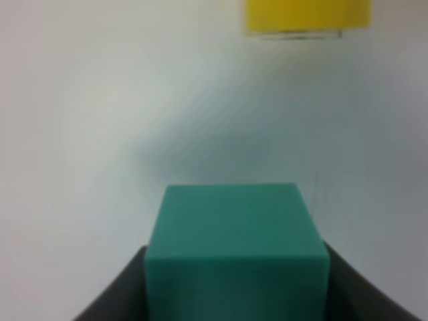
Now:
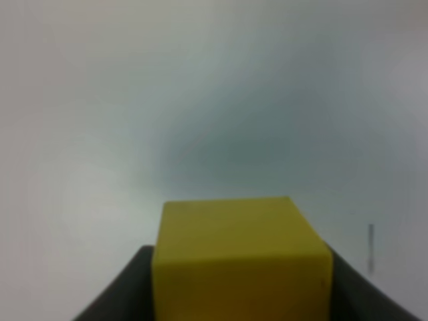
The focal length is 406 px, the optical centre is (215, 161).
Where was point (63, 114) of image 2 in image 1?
out of view
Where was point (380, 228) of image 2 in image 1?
out of view
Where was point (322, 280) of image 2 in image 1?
moved
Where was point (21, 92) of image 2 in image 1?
out of view
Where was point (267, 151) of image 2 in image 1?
out of view
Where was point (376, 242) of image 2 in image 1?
out of view
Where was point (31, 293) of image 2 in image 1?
out of view
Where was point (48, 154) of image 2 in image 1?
out of view
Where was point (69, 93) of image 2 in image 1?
out of view
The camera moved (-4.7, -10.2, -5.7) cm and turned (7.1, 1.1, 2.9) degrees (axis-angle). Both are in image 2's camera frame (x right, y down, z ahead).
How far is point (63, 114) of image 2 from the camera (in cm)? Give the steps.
Match in image 1: out of view, so can't triangulate
Estimated depth ≈ 22.6 cm
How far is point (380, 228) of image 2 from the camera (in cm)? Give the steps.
Match in image 1: out of view, so can't triangulate
Estimated depth ≈ 23.9 cm
